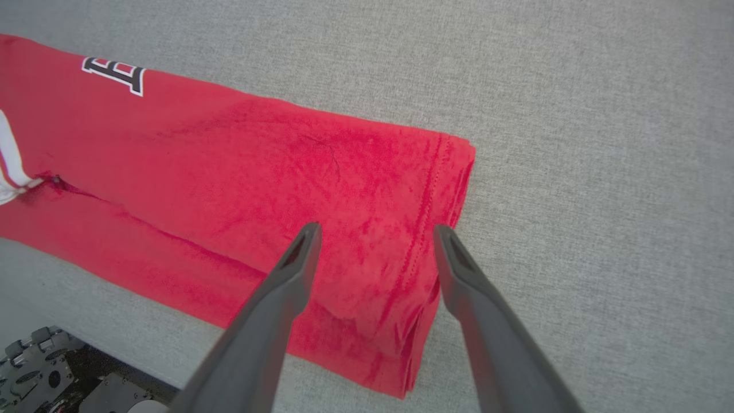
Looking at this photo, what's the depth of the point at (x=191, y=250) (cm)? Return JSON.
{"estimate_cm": 17.8}
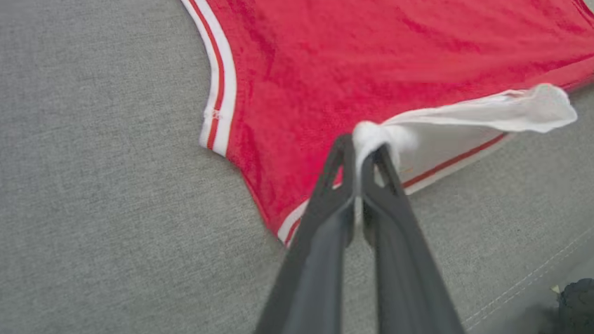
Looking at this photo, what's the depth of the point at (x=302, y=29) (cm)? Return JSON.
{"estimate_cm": 24.9}
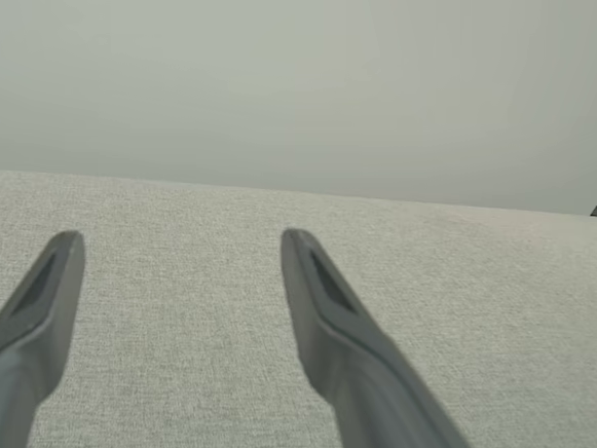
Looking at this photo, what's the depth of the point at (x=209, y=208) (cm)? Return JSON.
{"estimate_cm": 41.8}
